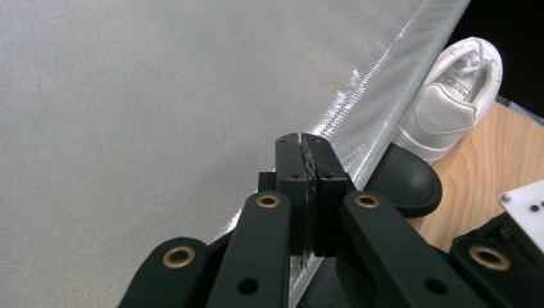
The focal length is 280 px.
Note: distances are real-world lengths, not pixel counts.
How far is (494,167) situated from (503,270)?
419mm

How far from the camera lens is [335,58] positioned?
220 mm

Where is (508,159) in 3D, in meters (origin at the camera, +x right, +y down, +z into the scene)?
(0.336, 0.008, 0.392)

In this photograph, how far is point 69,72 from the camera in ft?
0.569

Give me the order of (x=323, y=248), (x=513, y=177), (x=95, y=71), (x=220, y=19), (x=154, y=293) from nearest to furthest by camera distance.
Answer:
(x=154, y=293) → (x=323, y=248) → (x=95, y=71) → (x=220, y=19) → (x=513, y=177)

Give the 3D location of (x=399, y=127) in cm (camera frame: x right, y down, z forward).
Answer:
(15.6, -3.2, 33.9)

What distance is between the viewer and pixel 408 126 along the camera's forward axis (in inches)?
12.92

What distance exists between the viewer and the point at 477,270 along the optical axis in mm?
55

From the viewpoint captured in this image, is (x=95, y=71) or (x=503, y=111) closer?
(x=95, y=71)

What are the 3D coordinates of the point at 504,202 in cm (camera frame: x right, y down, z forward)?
(16.4, 3.4, 19.5)

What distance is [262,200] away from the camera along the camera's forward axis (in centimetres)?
7.8

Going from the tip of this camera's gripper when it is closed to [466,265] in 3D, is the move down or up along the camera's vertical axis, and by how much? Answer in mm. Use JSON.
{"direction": "down", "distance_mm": 21}

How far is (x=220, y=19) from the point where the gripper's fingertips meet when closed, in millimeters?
158

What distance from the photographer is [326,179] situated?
0.273 ft

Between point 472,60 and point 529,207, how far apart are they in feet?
0.804

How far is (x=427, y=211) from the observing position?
290 mm

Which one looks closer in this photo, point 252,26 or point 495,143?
point 252,26

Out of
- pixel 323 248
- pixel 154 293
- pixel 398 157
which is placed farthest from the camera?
pixel 398 157

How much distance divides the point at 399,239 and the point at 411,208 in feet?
0.844

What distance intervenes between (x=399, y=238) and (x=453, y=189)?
0.356m

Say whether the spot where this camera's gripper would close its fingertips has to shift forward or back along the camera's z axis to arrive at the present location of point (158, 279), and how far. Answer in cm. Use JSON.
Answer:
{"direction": "back", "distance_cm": 5.7}

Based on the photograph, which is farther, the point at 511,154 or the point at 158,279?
the point at 511,154

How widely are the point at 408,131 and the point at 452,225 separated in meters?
0.122

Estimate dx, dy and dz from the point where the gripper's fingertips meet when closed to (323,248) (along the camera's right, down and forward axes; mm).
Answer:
(7, 28, -22)

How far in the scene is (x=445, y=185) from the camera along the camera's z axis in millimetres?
354

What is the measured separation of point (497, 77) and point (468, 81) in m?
0.040

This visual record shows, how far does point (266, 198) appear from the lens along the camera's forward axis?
7.8cm
